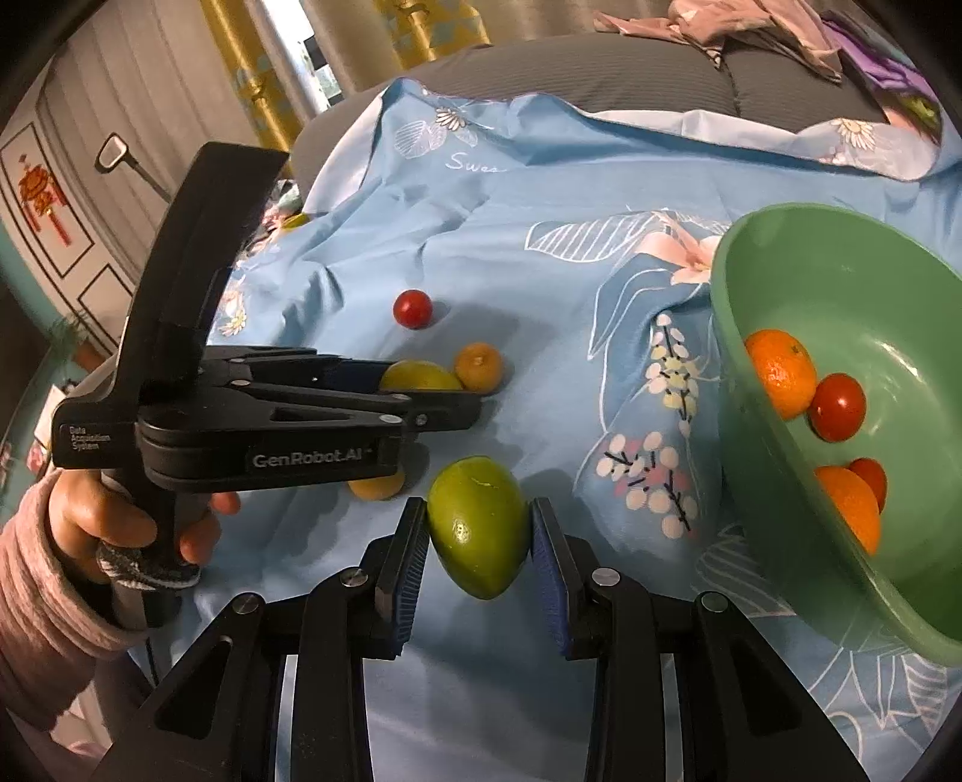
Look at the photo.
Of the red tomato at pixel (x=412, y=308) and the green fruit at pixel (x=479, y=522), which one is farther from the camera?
the red tomato
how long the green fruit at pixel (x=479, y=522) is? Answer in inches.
1.7 in
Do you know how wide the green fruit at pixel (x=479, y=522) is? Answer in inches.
1.2 in
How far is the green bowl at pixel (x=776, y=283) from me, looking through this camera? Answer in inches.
5.0 in
